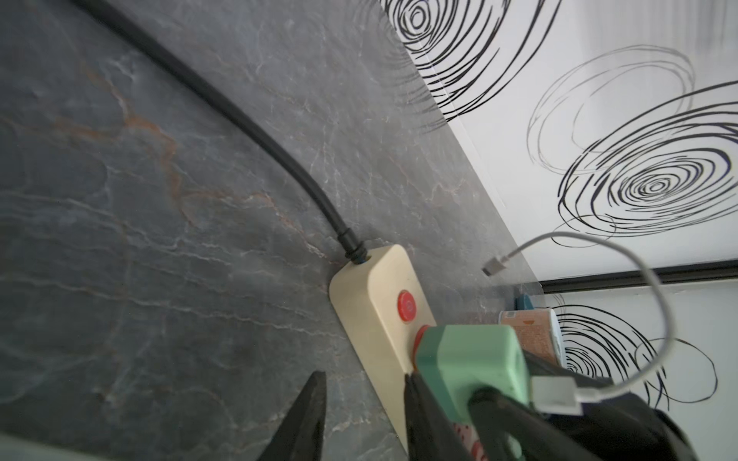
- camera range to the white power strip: 129 mm
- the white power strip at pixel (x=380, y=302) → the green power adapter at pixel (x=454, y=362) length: 42 mm
